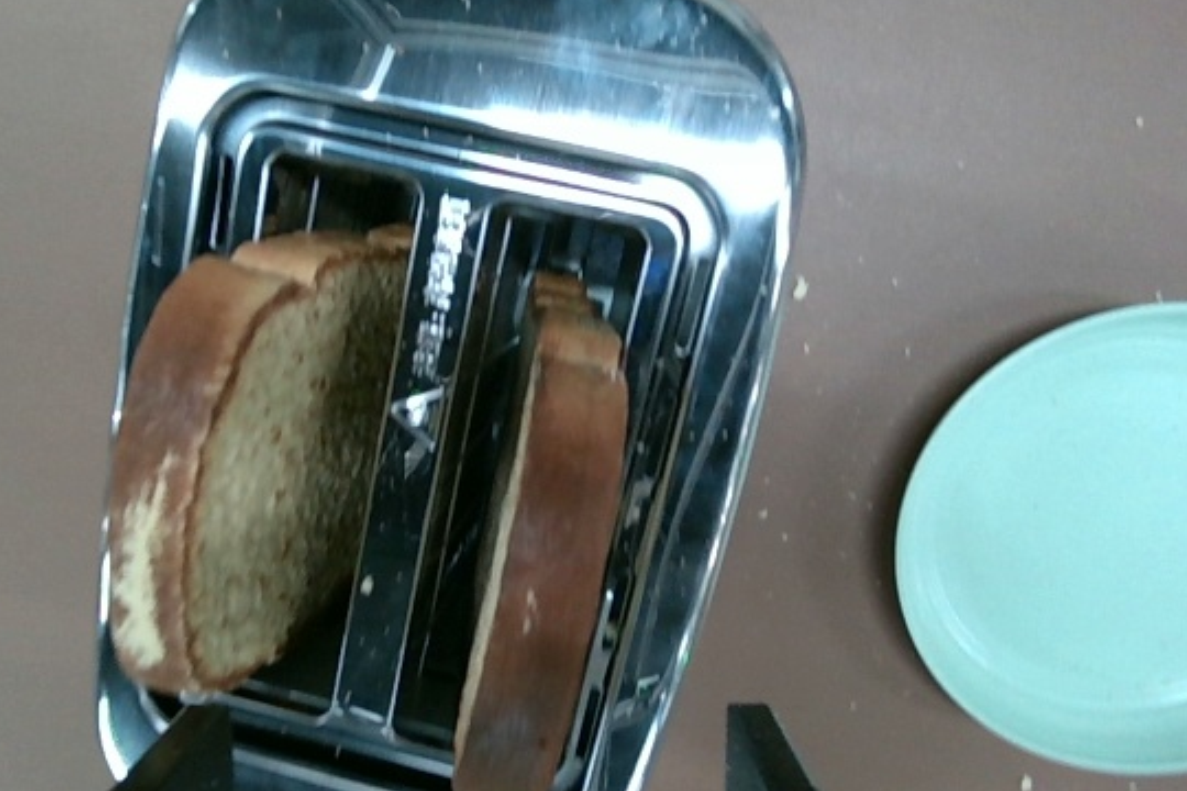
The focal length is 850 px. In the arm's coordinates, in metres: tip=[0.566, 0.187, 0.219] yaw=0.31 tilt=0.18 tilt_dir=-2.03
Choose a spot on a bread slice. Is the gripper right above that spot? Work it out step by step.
Bread slice: pixel (544, 554)
Where the gripper would land: (482, 720)
Error right in the picture ≈ 0.013 m
Error up in the picture ≈ 0.035 m
Picture right, in the arm's axes = (cos(yaw), sin(yaw)) = (cos(0.31), sin(0.31)) = (0.952, 0.305)
Picture up, in the arm's axes = (-sin(yaw), cos(yaw)) = (-0.305, 0.952)
Move = error right · picture right + error up · picture up = 0.013 · (0.952, 0.305) + 0.035 · (-0.305, 0.952) = (0.002, 0.037) m
New position = tip + move = (0.566, 0.187) + (0.002, 0.037) = (0.568, 0.224) m
Length of the move = √(0.002² + 0.037²) = 0.037 m
Lined up (within 0.02 m)? 0.037 ≥ 0.02, so no
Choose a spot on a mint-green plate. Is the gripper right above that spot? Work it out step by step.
Mint-green plate: pixel (1062, 554)
Where the gripper would land: (482, 720)
Error right in the picture ≈ 0.209 m
Error up in the picture ≈ -0.051 m (measured in the arm's xy plane; from this camera angle, the point appears above the landing spot)
Picture right, in the arm's axes = (cos(yaw), sin(yaw)) = (cos(0.31), sin(0.31)) = (0.952, 0.305)
Picture up, in the arm's axes = (-sin(yaw), cos(yaw)) = (-0.305, 0.952)
Move = error right · picture right + error up · picture up = 0.209 · (0.952, 0.305) + (-0.051) · (-0.305, 0.952) = (0.215, 0.015) m
New position = tip + move = (0.566, 0.187) + (0.215, 0.015) = (0.781, 0.202) m
Length of the move = √(0.215² + 0.015²) = 0.216 m
Lined up (within 0.02 m)? 0.216 ≥ 0.02, so no
